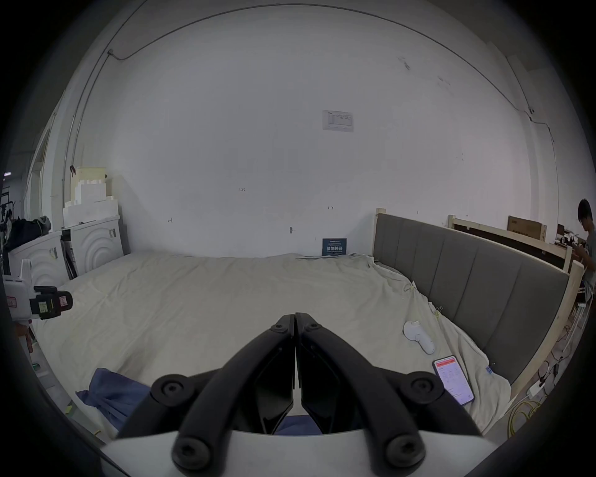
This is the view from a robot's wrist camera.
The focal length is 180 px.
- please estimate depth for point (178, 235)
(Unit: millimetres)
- 1203mm
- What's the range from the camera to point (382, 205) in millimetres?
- 1193mm
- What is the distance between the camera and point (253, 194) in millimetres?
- 1160mm
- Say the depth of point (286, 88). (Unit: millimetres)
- 984mm
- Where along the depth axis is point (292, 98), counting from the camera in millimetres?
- 1006mm
